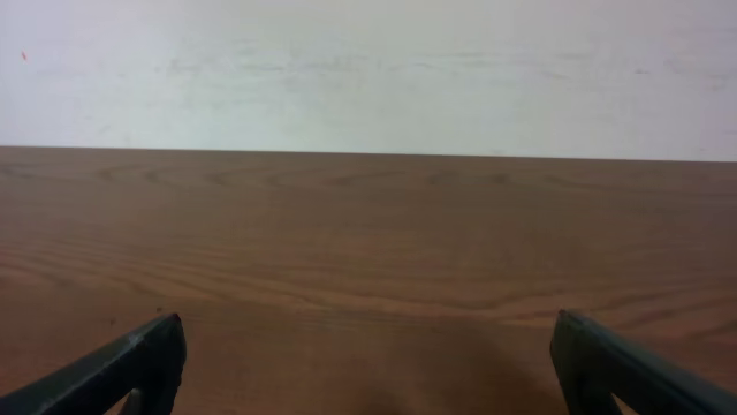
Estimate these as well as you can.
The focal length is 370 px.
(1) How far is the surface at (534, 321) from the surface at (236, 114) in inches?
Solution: 21.5
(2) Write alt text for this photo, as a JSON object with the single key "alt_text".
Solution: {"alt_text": "An empty brown wood-grain surface in front of a pale background, with two dark gripper fingers at the lower corners."}
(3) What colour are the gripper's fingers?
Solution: Black or very dark grey
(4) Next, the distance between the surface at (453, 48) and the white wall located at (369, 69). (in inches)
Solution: 4.9
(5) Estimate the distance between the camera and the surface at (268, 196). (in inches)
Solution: 20.1
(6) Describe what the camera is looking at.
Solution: A bare wooden surface with visible grain fills most of the view, and a plain, pale area with faint marks lies beyond its straight far edge. The two dark fingers of the gripper reach in from the bottom corners, and nothing is between them.
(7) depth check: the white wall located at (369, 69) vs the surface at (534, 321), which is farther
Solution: white wall located at (369, 69)
